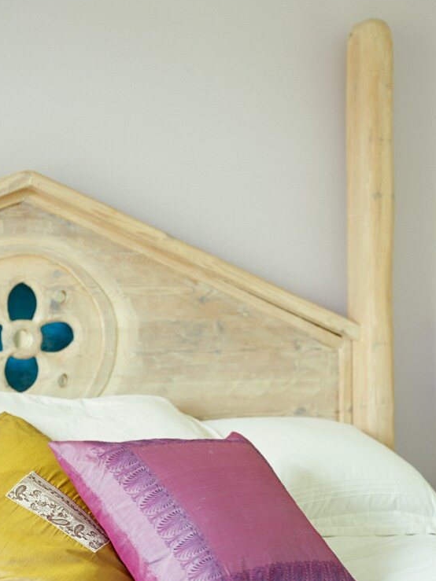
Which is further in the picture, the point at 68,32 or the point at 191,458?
the point at 68,32

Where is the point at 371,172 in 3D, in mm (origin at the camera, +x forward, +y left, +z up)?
(2506, -419, 321)

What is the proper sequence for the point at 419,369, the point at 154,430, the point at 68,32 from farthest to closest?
the point at 419,369
the point at 68,32
the point at 154,430

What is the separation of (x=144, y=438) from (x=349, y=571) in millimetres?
518

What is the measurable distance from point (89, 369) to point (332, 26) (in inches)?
48.8

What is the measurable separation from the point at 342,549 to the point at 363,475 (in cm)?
25

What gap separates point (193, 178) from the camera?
245 centimetres

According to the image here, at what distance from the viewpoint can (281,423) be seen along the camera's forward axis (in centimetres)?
219

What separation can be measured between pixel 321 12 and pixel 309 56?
141mm

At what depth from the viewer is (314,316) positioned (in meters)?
2.43

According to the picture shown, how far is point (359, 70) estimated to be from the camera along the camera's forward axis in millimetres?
2555

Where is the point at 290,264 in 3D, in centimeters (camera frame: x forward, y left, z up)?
(257, -20, 7)

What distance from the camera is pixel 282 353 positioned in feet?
7.84

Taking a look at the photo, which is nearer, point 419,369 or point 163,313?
point 163,313

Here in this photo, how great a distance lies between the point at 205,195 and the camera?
2467mm

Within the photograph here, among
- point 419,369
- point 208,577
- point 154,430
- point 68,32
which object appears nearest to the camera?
point 208,577

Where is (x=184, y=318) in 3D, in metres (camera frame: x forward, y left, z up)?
(2.29, 0.08, -0.07)

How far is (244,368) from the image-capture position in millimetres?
2344

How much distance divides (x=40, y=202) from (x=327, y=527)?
99cm

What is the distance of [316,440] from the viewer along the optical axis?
2.12 metres

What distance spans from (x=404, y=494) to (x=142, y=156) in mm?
1072

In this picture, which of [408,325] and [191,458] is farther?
[408,325]

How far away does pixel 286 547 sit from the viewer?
4.72 ft
